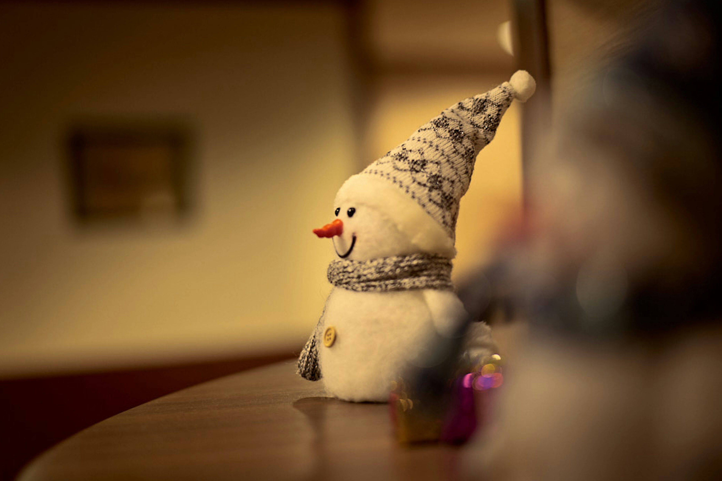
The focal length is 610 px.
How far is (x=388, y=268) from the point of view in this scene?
20.1 inches

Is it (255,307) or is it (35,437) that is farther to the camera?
(255,307)

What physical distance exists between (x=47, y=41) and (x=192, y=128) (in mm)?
800

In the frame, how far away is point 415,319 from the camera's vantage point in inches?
19.8

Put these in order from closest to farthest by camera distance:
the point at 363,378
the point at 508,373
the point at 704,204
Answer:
1. the point at 704,204
2. the point at 508,373
3. the point at 363,378

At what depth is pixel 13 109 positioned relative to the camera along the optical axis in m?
2.96

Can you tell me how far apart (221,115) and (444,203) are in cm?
281

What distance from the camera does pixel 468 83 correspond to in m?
2.82

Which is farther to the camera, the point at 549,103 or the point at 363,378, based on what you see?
the point at 549,103

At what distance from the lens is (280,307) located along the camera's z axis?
126 inches

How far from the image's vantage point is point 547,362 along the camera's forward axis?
0.89 ft

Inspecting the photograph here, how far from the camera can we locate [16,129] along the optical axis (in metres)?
2.95

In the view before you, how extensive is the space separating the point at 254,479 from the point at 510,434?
0.16 meters

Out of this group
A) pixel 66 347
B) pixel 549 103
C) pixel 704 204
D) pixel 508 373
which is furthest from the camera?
pixel 66 347

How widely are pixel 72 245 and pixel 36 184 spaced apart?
0.34 metres

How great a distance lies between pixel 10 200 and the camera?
2.93 m

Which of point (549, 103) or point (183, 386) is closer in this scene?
point (549, 103)

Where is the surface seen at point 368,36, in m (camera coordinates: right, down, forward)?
(0.04, -1.00, 2.97)

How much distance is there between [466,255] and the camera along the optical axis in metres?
0.55

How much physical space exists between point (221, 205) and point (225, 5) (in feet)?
3.41

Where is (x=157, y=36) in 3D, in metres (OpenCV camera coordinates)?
(-1.04, -1.04, 3.09)

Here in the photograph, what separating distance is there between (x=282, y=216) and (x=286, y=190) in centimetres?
14

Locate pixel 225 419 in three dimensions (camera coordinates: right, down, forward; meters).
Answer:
(-0.11, 0.15, 0.50)
